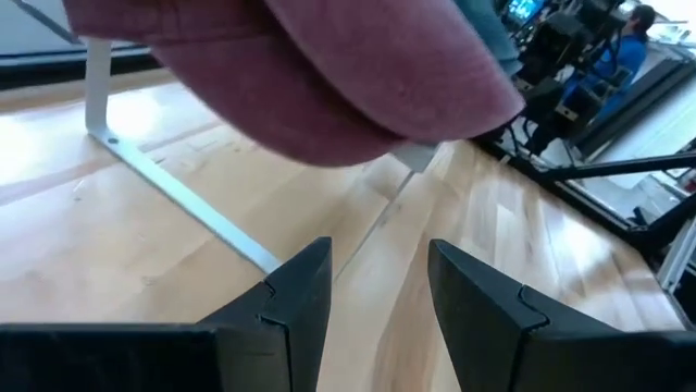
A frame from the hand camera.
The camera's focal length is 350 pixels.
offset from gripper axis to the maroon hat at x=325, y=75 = left 2cm, up 5cm
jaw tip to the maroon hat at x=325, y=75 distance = 9cm
